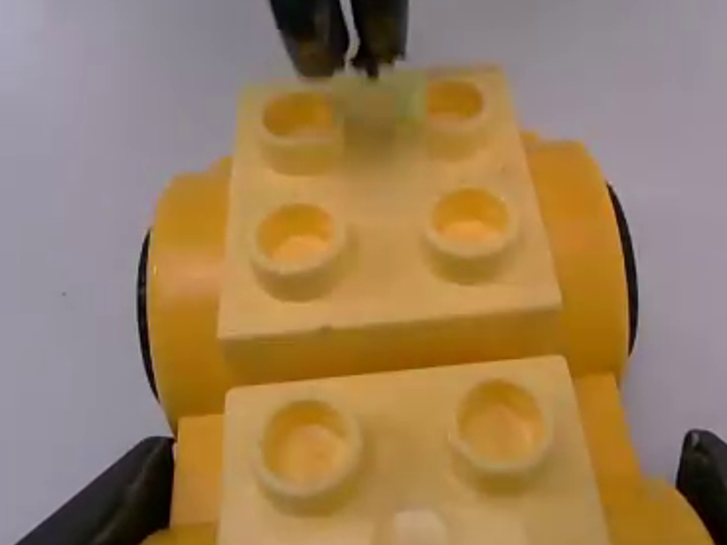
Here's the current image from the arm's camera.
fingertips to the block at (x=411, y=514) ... 2.7 cm
